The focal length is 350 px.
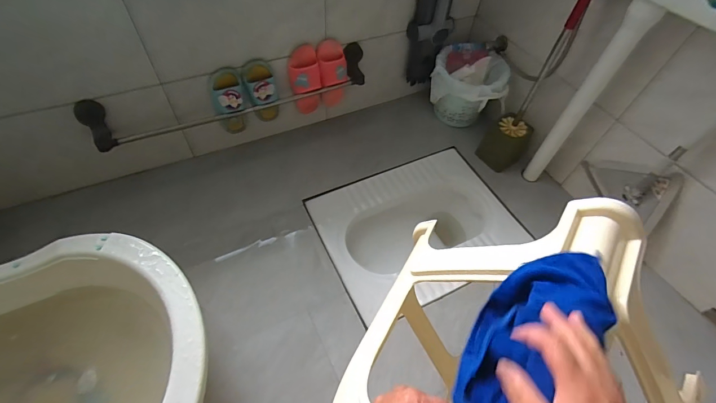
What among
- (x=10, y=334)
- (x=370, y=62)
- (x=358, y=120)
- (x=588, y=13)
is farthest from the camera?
(x=358, y=120)

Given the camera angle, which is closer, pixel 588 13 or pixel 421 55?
pixel 588 13

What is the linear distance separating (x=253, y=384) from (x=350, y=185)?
2.036 ft

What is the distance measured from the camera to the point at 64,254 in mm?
729

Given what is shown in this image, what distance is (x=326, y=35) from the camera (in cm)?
100.5

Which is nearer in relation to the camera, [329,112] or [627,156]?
[627,156]

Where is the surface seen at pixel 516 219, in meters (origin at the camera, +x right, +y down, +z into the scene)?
(0.498, 0.056, 1.092)

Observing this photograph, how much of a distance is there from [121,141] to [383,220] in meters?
0.764

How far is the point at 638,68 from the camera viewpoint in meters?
0.828

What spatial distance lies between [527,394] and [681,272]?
37.67 inches

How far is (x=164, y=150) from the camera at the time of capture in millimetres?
1058

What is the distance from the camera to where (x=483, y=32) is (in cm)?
122.7

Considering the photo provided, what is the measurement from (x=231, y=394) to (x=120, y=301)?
0.432m

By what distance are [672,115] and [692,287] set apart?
46.5cm

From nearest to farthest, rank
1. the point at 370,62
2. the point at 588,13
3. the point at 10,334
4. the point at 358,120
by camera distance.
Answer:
the point at 10,334, the point at 588,13, the point at 370,62, the point at 358,120

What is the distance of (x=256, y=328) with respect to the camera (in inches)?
33.16

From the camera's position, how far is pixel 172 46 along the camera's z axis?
2.830ft

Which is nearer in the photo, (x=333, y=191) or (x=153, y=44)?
(x=153, y=44)

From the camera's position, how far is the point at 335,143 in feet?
4.092

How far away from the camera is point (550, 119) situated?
108.1 cm

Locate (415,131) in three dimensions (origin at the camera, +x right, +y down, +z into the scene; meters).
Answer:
(0.206, -0.251, 1.250)

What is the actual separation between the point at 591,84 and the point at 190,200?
121.7 cm

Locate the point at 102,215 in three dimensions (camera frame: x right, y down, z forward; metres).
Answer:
(-0.807, 0.046, 1.098)
